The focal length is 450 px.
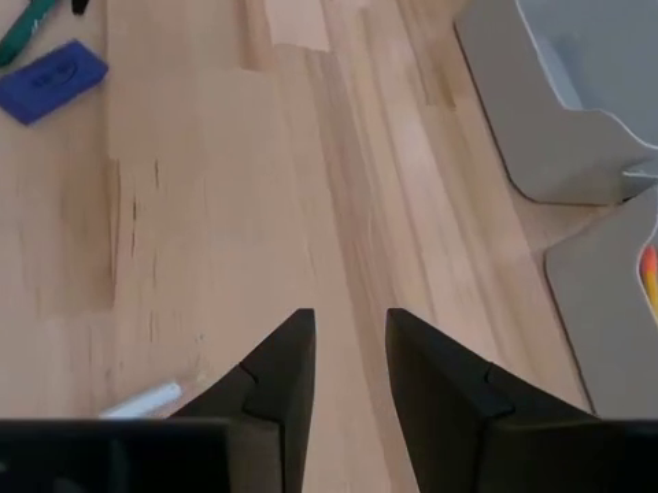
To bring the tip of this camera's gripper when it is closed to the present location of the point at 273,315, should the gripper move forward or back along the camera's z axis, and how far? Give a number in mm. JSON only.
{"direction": "forward", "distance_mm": 98}

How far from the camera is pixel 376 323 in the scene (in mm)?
230

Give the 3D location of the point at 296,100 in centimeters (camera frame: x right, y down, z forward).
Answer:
(-1.9, -8.7, 26.5)

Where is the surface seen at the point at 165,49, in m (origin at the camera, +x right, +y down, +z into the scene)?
(-0.089, -0.107, 0.238)

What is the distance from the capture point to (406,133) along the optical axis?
29.5cm

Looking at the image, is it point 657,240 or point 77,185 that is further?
point 657,240

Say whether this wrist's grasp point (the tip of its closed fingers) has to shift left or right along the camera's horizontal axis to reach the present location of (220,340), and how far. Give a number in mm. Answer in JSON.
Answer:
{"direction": "left", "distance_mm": 55}

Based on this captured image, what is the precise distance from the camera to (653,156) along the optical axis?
26.6cm

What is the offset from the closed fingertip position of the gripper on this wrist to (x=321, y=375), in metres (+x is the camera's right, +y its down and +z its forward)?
(-0.011, 0.041, 0.097)

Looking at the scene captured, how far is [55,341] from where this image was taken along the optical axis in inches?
6.51

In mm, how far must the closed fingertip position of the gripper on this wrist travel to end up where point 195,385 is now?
102

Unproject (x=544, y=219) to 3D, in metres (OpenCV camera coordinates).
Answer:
(0.155, -0.019, 0.321)

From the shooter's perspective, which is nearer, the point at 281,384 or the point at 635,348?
the point at 281,384

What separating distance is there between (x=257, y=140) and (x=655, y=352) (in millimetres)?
239

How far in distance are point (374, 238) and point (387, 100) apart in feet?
0.350

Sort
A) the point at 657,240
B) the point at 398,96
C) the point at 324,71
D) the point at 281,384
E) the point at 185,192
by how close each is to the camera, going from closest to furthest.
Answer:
the point at 281,384
the point at 185,192
the point at 324,71
the point at 398,96
the point at 657,240

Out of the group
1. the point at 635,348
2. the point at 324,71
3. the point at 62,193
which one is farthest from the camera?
the point at 324,71

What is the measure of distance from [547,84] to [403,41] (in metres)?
0.107

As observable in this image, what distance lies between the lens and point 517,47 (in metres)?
0.307

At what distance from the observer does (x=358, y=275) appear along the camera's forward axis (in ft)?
0.774

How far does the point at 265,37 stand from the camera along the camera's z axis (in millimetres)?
274

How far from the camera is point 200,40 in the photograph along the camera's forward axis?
25.1 cm

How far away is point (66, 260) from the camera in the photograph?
0.178 m

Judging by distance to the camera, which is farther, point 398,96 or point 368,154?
point 398,96

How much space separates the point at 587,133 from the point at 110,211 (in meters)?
0.266

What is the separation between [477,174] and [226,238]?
186 millimetres

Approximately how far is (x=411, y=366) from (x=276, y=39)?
250 millimetres
